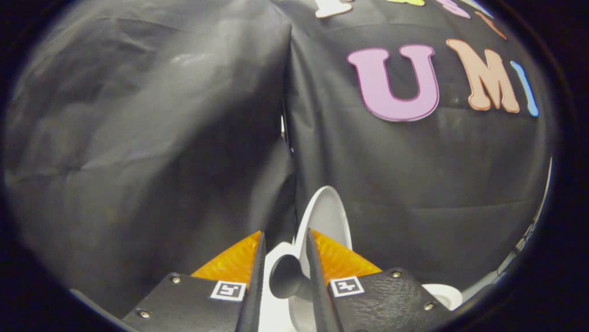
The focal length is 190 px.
Q1. Distance between the surface at (171,150) and the black cloth wall at (152,136) please
A1. 0.047 m

Q2. What is the depth value of the surface at (127,181)?
A2. 0.213 m

Q3. Looking at this photo, is the black cloth wall at (152,136) or the surface at (407,227) farther from where the picture was taken?
A3. the surface at (407,227)

Q4. Please tell me the depth of the surface at (318,131) as seen from the camera.
A4. 0.634 m

